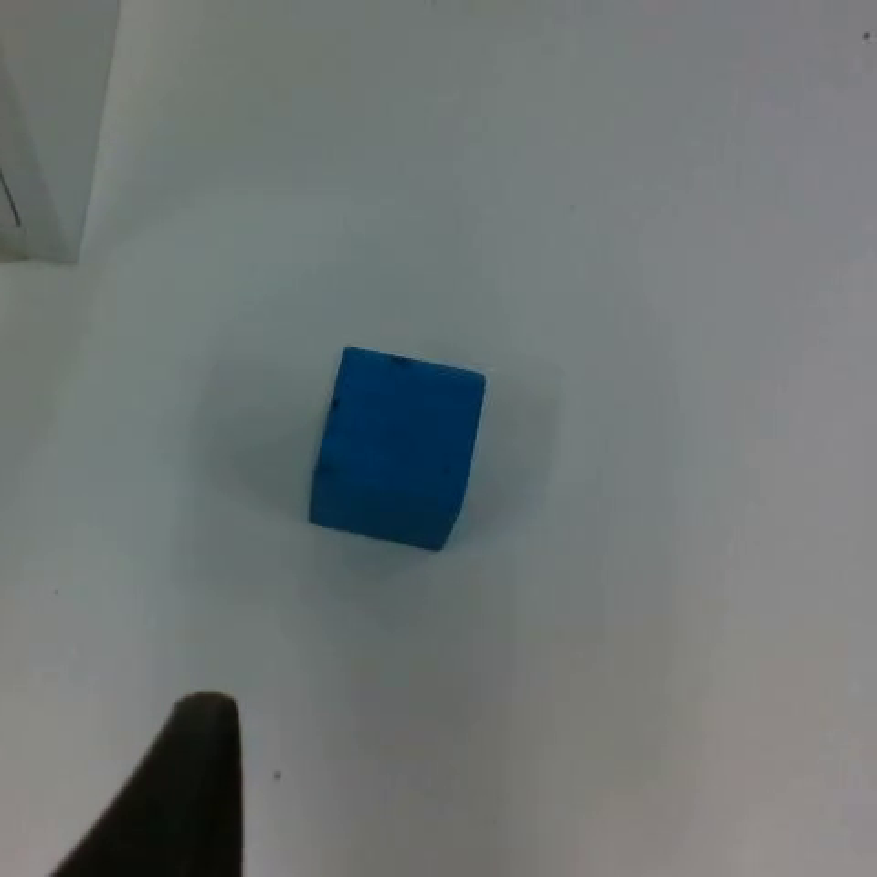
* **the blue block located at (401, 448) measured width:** 5.0 cm
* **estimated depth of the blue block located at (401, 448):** 36.6 cm
